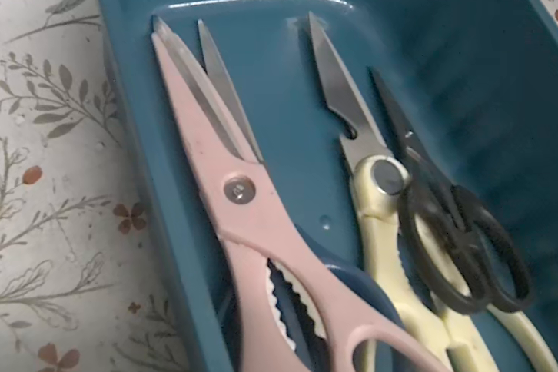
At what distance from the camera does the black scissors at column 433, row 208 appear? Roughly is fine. around 20 cm
